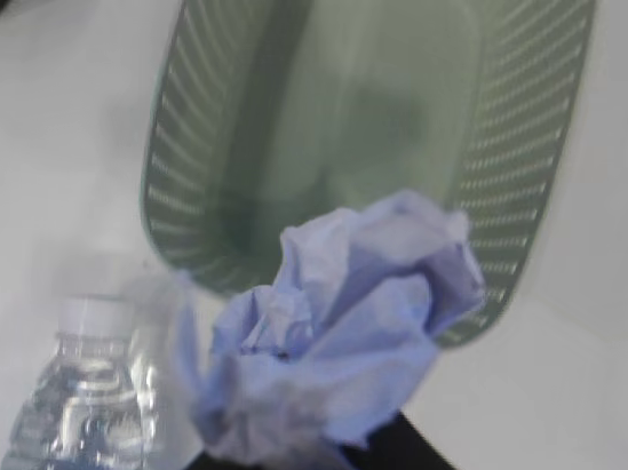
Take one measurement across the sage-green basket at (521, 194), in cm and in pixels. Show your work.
Actual size ≈ 15.3 cm
Edges: (157, 89), (553, 181)
Size in pixels = √((553 − 157)² + (181 − 89)²) = 407 px
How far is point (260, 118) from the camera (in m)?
0.297
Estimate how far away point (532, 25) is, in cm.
26.5
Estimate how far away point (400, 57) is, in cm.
30.4
